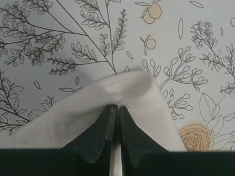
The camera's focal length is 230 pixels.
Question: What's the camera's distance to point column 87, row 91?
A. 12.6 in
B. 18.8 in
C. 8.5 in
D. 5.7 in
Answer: D.

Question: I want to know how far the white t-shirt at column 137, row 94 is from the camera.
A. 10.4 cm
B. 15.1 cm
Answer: B.

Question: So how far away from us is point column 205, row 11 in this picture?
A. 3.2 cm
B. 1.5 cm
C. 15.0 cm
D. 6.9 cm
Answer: C.

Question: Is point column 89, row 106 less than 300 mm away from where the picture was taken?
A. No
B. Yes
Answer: B.

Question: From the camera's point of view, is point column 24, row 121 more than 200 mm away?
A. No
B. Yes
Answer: A.

